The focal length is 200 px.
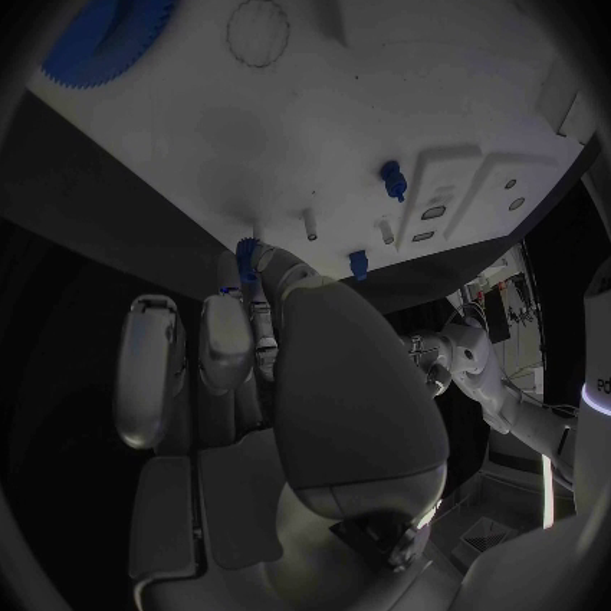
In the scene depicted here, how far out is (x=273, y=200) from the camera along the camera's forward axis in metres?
0.127

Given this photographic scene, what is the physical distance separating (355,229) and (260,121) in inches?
4.81

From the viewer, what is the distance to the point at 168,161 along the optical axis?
78mm

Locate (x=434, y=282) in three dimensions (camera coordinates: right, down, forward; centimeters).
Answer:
(30.8, -4.5, 40.1)

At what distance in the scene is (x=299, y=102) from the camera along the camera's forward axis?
0.071 m

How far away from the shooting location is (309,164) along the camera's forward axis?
10.6 centimetres

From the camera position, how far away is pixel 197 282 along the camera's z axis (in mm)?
217

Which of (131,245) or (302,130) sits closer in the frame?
(302,130)

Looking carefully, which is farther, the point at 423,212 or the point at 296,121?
the point at 423,212

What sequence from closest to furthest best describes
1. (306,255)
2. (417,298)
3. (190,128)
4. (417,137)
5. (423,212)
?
1. (190,128)
2. (417,137)
3. (423,212)
4. (306,255)
5. (417,298)

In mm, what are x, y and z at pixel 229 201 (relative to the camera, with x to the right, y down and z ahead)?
(-51, -57, 118)

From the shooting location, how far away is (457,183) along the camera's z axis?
11.4cm

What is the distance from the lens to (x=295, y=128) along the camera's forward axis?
83 mm

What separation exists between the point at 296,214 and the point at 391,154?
0.078 metres

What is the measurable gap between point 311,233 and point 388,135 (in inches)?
2.99

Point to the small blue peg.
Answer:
(249, 259)

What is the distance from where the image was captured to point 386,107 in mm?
75

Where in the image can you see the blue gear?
(105, 32)

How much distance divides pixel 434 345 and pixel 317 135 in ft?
1.036
